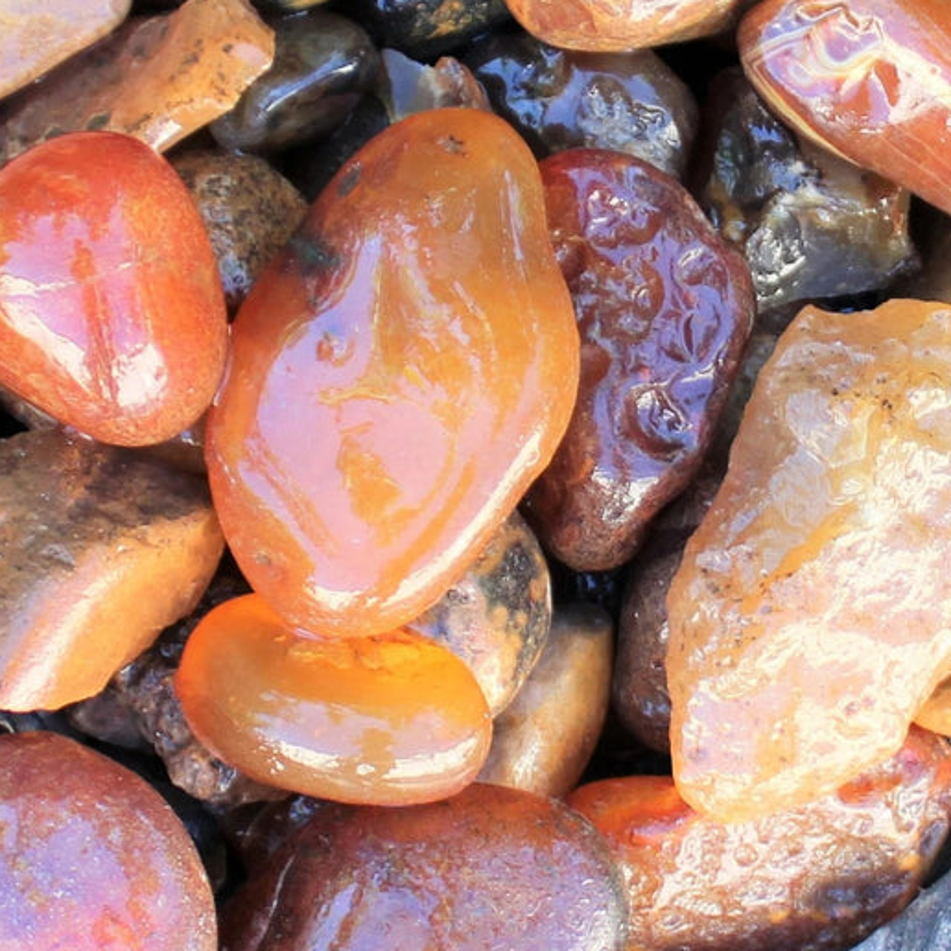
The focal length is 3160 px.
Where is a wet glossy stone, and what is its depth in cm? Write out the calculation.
Position in the image: (391, 376)
Edges: (306, 627), (487, 117)
Size in the image = √((487 − 306)² + (627 − 117)²) = 541 px
Real size ≈ 6.8 cm
Distance = focal length × real size ÷ size in the image = 3160 × 6.8 ÷ 541 = 39.7 cm
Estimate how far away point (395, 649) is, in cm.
40.0
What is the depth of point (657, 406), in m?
0.413
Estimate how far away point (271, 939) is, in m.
0.410
